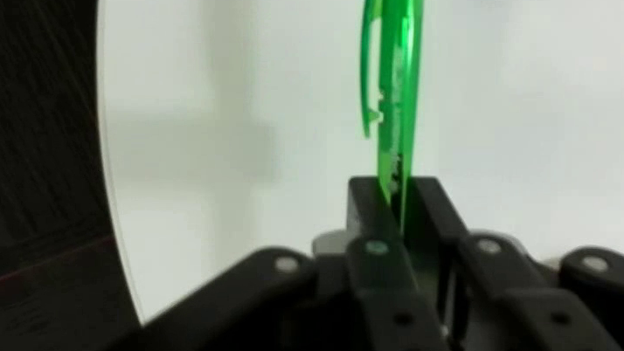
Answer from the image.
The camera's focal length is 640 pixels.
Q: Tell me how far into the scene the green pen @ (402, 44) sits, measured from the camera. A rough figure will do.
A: approx. 152mm
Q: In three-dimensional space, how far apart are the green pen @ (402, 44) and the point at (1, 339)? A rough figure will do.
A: approx. 1022mm
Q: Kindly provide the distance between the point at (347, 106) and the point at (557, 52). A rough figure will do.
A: approx. 68mm
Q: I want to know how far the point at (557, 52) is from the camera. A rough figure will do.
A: approx. 205mm
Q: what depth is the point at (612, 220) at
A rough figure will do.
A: approx. 221mm
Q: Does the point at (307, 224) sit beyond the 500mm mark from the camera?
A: no
